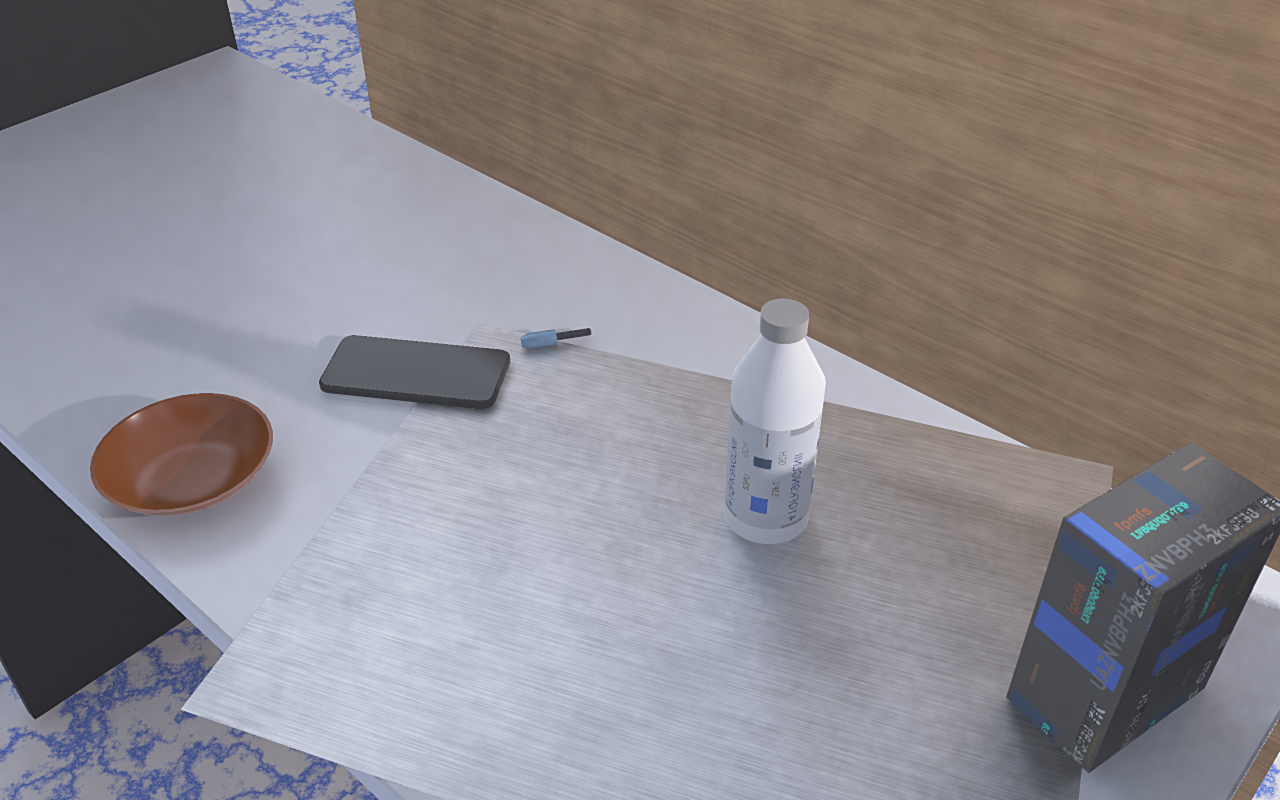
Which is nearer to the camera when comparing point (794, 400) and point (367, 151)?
point (794, 400)

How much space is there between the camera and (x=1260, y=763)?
119.0cm

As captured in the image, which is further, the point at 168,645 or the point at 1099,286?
the point at 168,645

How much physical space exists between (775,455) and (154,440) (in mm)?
469

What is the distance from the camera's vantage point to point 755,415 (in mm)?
782

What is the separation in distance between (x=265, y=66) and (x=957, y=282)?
2.728ft

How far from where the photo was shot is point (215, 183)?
122.6 centimetres

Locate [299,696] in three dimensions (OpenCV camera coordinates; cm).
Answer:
(-21.0, 18.3, 75.7)

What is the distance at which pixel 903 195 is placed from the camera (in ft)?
3.76

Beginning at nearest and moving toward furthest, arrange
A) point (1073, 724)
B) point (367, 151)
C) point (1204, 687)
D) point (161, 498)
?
point (1073, 724) → point (1204, 687) → point (161, 498) → point (367, 151)

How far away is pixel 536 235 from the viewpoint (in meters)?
1.15

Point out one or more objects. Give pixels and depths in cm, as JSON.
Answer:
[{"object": "plug", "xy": [550, 337], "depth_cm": 101.5}, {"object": "box", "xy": [1141, 601], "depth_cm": 62.6}]

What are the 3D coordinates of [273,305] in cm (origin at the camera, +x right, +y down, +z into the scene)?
(-31.9, -8.2, 106.8)

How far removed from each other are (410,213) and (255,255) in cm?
15.1

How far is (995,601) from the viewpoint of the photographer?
2.668ft

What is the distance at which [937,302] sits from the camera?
1182 millimetres

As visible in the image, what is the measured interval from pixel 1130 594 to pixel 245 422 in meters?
0.63

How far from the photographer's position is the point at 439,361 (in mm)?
995
